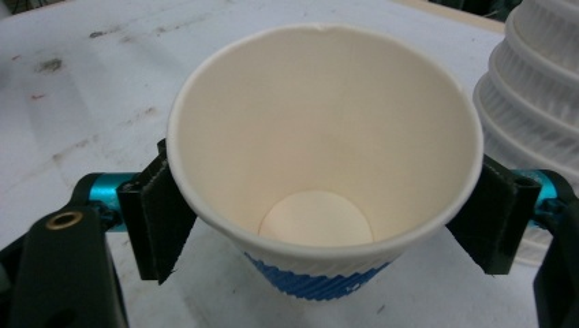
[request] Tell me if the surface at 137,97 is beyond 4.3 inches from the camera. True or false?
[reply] True
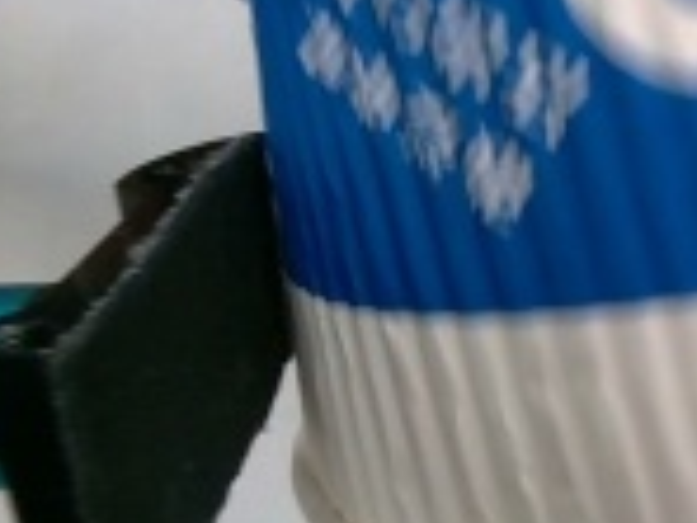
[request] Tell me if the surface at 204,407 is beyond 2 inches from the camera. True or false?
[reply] True
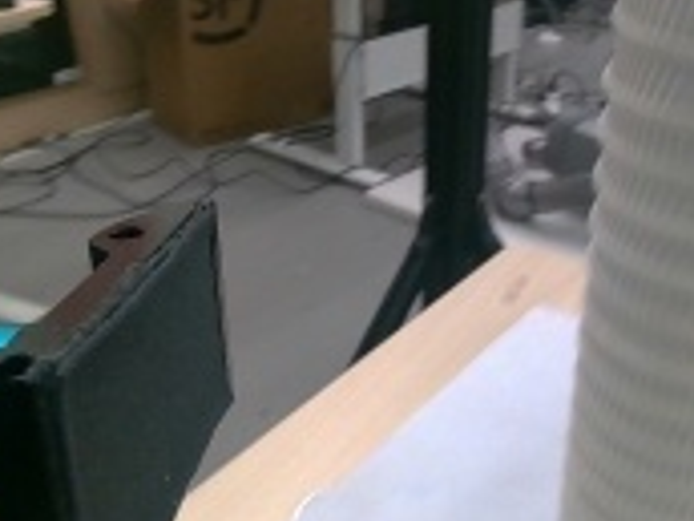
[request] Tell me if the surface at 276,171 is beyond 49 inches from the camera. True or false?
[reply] True
